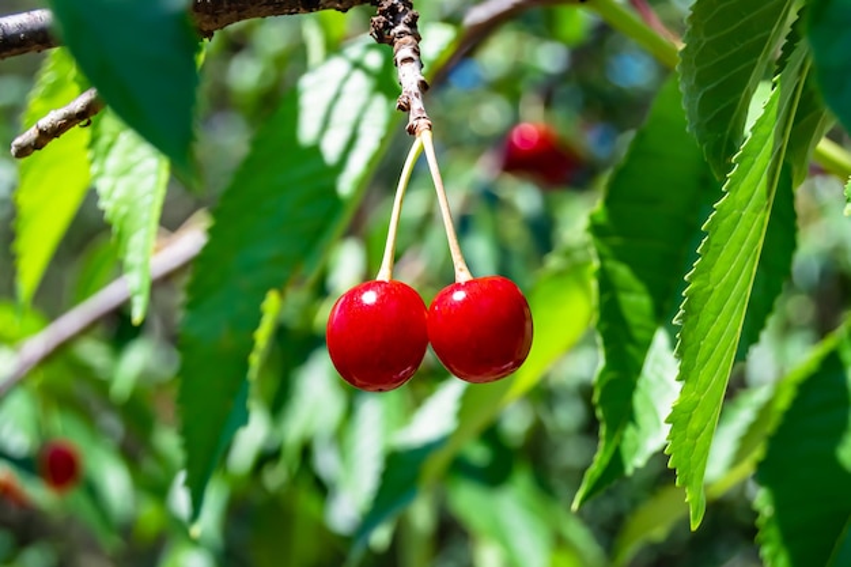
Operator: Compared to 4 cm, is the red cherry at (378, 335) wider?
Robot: No
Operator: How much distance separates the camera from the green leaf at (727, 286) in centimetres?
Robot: I'd say 28.9 cm.
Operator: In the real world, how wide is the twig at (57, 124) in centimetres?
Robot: 0.5 cm, roughly.
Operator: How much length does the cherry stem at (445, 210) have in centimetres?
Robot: close to 3.1 cm
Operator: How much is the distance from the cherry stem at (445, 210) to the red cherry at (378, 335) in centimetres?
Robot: That's roughly 2.9 cm.
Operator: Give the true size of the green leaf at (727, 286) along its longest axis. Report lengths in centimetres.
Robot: Best guess, 8.9 cm.
